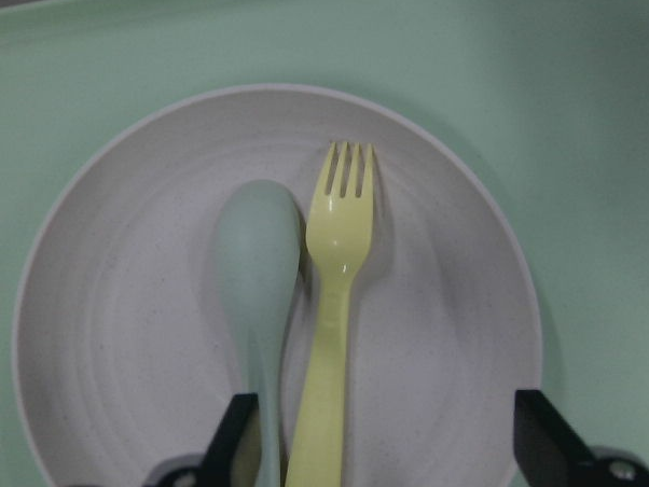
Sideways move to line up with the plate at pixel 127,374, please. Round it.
10 cm to the left
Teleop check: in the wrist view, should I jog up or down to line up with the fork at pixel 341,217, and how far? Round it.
6 cm up
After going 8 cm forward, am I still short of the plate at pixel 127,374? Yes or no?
no
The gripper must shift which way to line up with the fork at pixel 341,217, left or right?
left
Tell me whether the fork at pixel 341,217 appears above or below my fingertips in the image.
above
